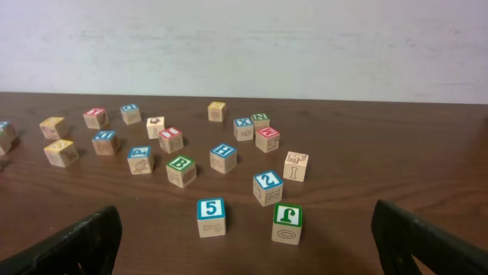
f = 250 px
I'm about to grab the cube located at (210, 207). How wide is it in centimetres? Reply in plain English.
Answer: The span of the cube located at (210, 207) from edge to edge is 2.9 centimeters.
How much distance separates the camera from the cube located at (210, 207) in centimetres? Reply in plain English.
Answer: Along the camera's viewing axis, the cube located at (210, 207) is 27.7 centimeters out.
